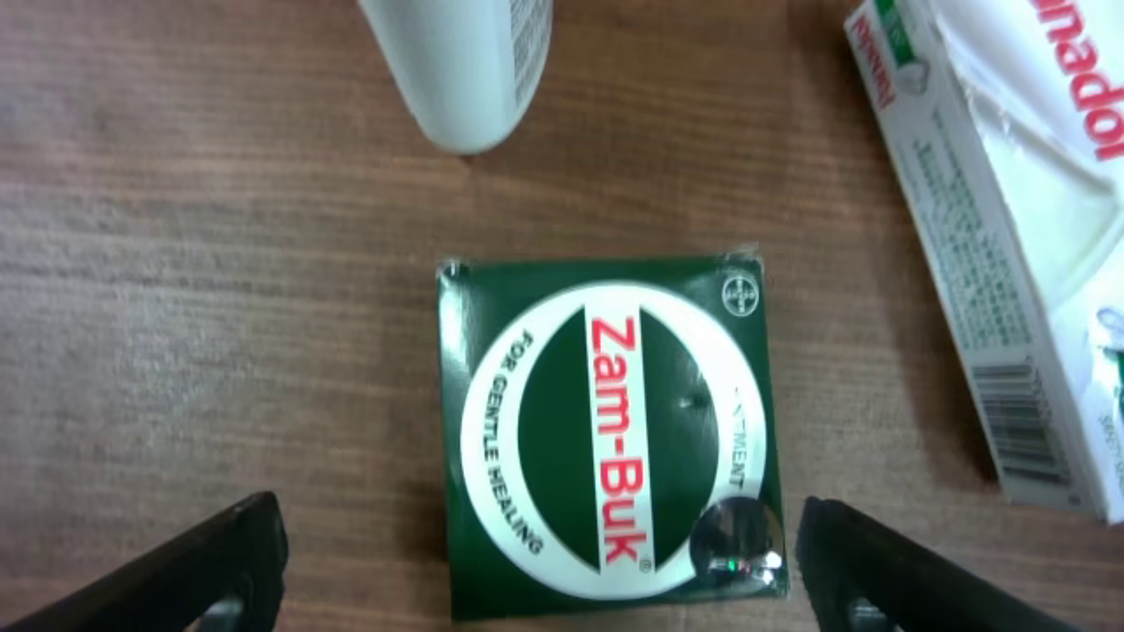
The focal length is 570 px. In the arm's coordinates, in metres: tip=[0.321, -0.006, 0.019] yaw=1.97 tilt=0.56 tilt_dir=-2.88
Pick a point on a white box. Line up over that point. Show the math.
White box: pixel (993, 76)
Where the gripper would land: (553, 516)
Offset right in the image ≈ 0.089 m
Offset up in the image ≈ 0.084 m
Image right, in the arm's axes = (cos(yaw), sin(yaw)) = (cos(1.97), sin(1.97)) = (-0.389, 0.921)
Image up, in the arm's axes = (-sin(yaw), cos(yaw)) = (-0.921, -0.389)
Move = offset right × image right + offset up × image up = 0.089 × (-0.389, 0.921) + 0.084 × (-0.921, -0.389) = (-0.112, 0.049) m
New position = tip + move = (0.321, -0.006) + (-0.112, 0.049) = (0.209, 0.043) m
Length of the move = √((-0.112)² + 0.049²) = 0.122 m
Already lined up (within 0.02 m)? 0.122 ≥ 0.02, so no
